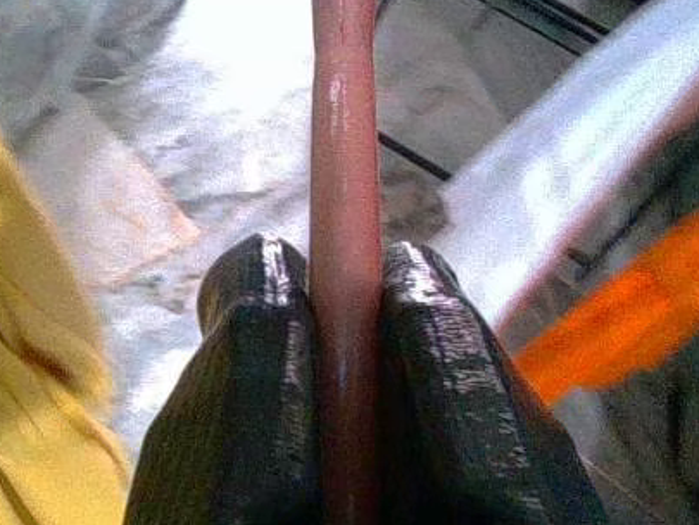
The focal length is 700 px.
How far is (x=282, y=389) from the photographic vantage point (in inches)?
2.50

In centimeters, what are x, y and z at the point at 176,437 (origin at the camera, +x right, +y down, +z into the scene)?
(-1.6, 1.6, 6.2)

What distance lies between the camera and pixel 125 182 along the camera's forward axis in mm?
946

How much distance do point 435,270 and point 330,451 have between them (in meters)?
0.027

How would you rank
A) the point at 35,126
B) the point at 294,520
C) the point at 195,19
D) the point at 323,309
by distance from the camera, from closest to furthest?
the point at 294,520 < the point at 323,309 < the point at 35,126 < the point at 195,19

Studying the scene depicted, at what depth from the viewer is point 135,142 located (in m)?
0.990

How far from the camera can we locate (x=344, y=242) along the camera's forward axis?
8.2 centimetres

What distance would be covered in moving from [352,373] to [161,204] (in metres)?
0.921

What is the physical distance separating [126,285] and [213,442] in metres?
0.856

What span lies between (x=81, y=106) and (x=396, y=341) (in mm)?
1020

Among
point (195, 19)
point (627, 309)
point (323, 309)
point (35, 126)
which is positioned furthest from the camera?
point (195, 19)

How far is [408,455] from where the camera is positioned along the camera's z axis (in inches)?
2.60

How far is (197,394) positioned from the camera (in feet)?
0.213

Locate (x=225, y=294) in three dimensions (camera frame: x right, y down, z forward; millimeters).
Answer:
(-15, 4, 81)

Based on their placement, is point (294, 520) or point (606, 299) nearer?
point (294, 520)

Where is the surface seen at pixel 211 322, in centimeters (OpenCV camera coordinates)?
(-1.6, 0.7, 8.0)

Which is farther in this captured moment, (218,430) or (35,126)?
(35,126)

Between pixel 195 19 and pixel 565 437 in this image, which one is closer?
pixel 565 437

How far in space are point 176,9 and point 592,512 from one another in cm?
125.2

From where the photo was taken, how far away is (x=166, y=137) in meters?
1.018

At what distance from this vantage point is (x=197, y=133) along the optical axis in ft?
3.436

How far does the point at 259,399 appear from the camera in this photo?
62mm

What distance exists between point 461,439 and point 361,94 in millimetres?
48
